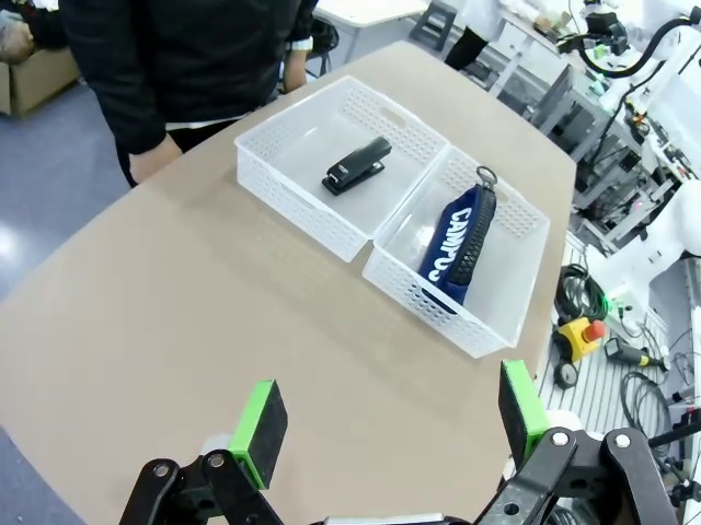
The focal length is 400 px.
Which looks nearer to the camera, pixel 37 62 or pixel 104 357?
pixel 104 357

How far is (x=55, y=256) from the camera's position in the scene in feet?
1.245

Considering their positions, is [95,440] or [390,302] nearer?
[95,440]

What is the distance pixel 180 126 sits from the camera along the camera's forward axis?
63.1 cm

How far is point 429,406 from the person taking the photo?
448mm

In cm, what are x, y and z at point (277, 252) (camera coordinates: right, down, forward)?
(-9.2, -2.0, 49.1)

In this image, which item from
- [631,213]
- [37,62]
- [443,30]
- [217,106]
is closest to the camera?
[217,106]

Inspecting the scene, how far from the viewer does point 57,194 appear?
136.3 cm

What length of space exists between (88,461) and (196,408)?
0.425ft

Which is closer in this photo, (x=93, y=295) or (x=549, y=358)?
(x=93, y=295)

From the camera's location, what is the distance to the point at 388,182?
0.629 metres

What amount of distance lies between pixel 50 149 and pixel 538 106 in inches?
120.27

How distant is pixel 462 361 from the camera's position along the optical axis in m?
0.497

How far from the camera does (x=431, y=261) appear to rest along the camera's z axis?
0.543 metres

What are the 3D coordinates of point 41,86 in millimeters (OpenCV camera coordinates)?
(-1613, -944, 1448)

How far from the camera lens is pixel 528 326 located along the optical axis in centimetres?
57.1

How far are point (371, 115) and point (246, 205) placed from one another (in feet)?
0.957

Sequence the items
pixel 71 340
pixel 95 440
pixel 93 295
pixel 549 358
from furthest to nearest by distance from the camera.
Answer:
pixel 549 358
pixel 93 295
pixel 71 340
pixel 95 440

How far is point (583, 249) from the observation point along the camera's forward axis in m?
0.970

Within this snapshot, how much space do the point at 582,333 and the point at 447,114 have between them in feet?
1.832

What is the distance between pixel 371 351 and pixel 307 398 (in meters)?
0.099

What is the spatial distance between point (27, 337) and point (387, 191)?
53.7 centimetres

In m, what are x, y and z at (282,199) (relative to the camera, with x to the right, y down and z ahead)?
(-0.088, -0.087, 0.495)
